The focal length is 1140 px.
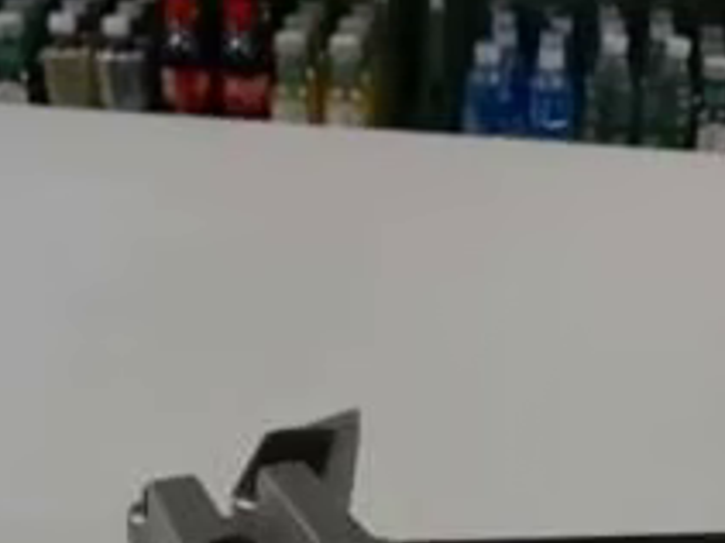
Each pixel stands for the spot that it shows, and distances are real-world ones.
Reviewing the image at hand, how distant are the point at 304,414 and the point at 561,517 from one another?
0.365 feet

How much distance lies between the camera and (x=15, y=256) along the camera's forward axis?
1.846 feet

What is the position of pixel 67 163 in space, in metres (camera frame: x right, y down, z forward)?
(-0.151, -0.057, 0.648)

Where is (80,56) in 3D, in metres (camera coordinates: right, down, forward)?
(-0.342, -0.271, 1.541)

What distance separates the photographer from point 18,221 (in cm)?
58.9

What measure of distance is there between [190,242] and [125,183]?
0.250 ft

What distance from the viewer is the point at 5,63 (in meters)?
1.58

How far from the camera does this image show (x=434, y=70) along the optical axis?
1.39 meters

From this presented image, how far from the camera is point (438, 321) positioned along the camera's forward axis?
501 millimetres

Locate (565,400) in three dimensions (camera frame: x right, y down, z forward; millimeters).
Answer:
(81, 51, 449)

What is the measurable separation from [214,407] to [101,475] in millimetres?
51

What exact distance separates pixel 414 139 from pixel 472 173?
5.6 centimetres

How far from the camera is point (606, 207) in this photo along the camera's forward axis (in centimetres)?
59.3

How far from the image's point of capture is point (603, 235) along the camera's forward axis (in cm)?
56.6

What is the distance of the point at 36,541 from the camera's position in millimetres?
398

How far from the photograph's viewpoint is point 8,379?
0.48 m
